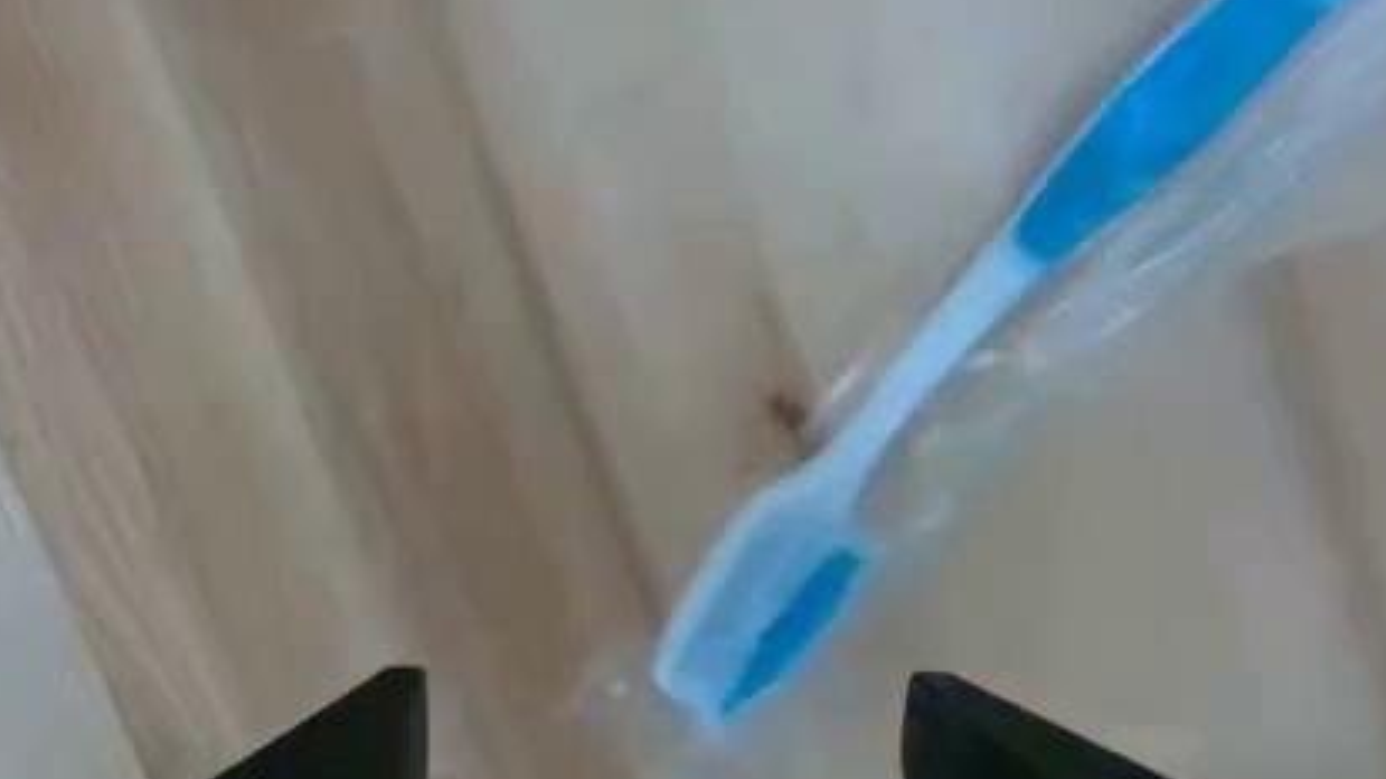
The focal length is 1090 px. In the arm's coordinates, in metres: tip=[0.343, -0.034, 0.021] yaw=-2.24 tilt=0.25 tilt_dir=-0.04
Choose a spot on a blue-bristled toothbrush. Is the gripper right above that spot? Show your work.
Blue-bristled toothbrush: pixel (783, 572)
Going straight down, the gripper lands at: (678, 652)
Error right in the picture ≈ 0.012 m
Error up in the picture ≈ 0.009 m
Picture right, in the arm's axes = (cos(yaw), sin(yaw)) = (cos(-2.24), sin(-2.24)) = (-0.620, -0.784)
Picture up, in the arm's axes = (-sin(yaw), cos(yaw)) = (0.784, -0.620)
Move = error right · picture right + error up · picture up = 0.012 · (-0.620, -0.784) + 0.009 · (0.784, -0.620) = (0.000, -0.015) m
Goal = tip + move = (0.343, -0.034) + (0.000, -0.015) = (0.343, -0.049) m
Distance to move = √(0.000² + (-0.015)²) = 0.015 m
Lined up (within 0.02 m)? 0.015 < 0.02, so yes
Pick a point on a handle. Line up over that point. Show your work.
Handle: pixel (1186, 92)
Going straight down, the gripper lands at: (678, 652)
Error right in the picture ≈ 0.051 m
Error up in the picture ≈ 0.062 m
Picture right, in the arm's axes = (cos(yaw), sin(yaw)) = (cos(-2.24), sin(-2.24)) = (-0.620, -0.784)
Picture up, in the arm's axes = (-sin(yaw), cos(yaw)) = (0.784, -0.620)
Move = error right · picture right + error up · picture up = 0.051 · (-0.620, -0.784) + 0.062 · (0.784, -0.620) = (0.017, -0.078) m
Goal = tip + move = (0.343, -0.034) + (0.017, -0.078) = (0.360, -0.112) m
Distance to move = √(0.017² + (-0.078)²) = 0.080 m
Lined up before moving (within 0.02 m)? 0.080 ≥ 0.02, so no
